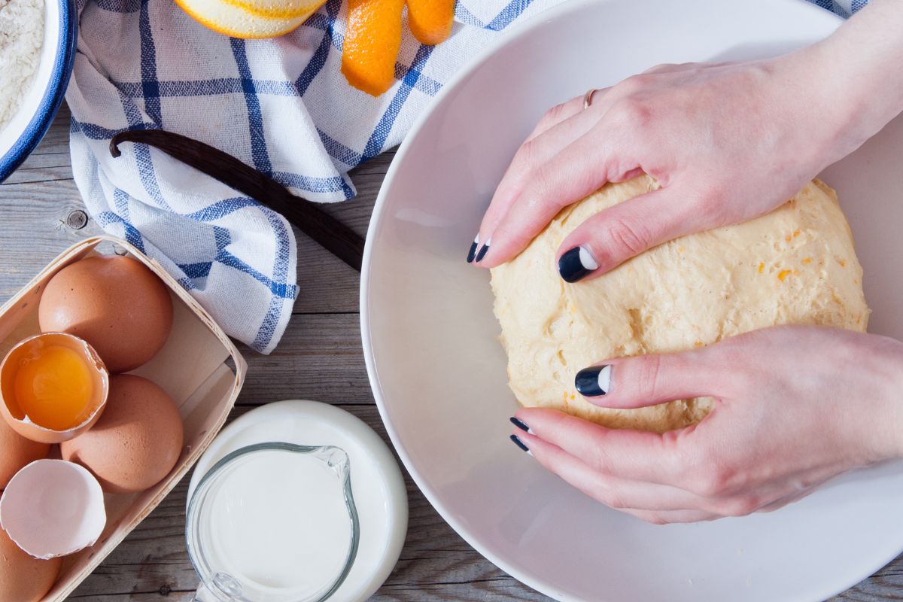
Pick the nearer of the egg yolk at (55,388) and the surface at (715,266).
the surface at (715,266)
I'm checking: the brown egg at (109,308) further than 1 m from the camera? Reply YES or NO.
NO
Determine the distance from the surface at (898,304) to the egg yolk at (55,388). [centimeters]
about 36.4 cm
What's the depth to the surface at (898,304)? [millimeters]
about 446 mm
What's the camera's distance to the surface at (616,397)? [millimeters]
about 393 mm
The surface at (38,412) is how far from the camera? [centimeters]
about 46.8 cm
